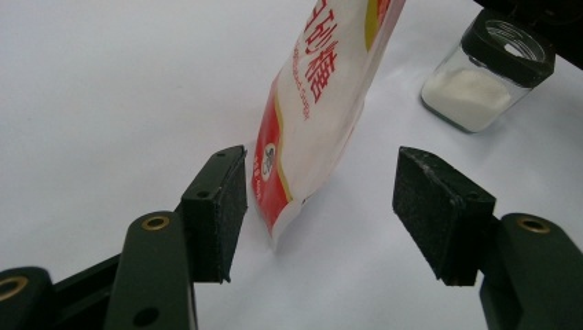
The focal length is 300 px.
In this image, the depth of point (x=233, y=301) is roughly 16.7 centimetres.
From the lens, point (x=189, y=123) is about 22.6 centimetres away.
Relative to the camera, point (x=255, y=220) sits at a depth of 19.6 centimetres.
Point (x=358, y=255) has a depth from the camera of 20.3 centimetres.
Straight-line distance, point (x=233, y=301) to point (x=189, y=123): 13.2 centimetres.
